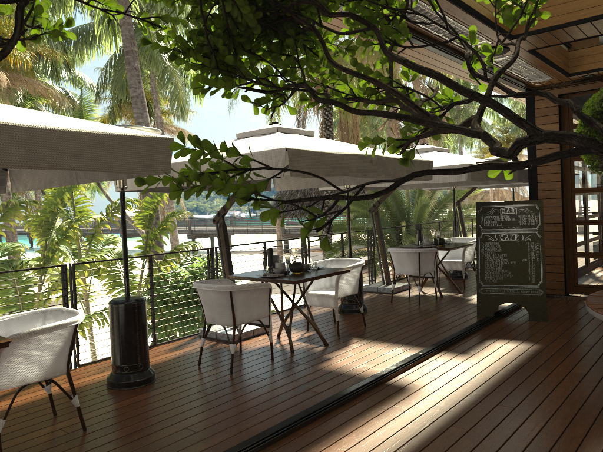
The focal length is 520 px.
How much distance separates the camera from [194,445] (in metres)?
3.20

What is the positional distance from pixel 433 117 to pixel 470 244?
24.9ft

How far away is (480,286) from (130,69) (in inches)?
383

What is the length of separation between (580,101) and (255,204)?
7.67m

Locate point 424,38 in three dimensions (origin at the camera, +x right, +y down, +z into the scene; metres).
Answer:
(1.14, -1.64, 4.84)

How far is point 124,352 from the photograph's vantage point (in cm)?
430

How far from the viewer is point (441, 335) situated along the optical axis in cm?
554

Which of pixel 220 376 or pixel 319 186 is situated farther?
pixel 319 186

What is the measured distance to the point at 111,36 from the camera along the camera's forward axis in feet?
47.5

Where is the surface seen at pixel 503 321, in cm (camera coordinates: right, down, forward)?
(234, 123, 605)

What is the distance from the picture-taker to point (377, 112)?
815mm

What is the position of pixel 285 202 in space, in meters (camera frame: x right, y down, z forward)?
(-0.02, -0.02, 0.79)

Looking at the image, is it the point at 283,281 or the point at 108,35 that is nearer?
the point at 283,281

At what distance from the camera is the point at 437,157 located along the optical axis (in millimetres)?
7181

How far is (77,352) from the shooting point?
493 centimetres

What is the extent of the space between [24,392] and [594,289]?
22.9 feet

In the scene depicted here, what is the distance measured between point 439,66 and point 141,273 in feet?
25.9

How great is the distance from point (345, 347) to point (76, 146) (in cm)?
350

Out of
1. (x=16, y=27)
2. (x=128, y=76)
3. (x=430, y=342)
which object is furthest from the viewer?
(x=128, y=76)

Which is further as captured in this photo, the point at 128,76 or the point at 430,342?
the point at 128,76

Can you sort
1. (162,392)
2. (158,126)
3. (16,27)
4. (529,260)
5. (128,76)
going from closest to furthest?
(16,27) < (162,392) < (529,260) < (128,76) < (158,126)

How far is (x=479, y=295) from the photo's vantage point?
632 cm

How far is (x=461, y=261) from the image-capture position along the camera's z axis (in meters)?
8.35
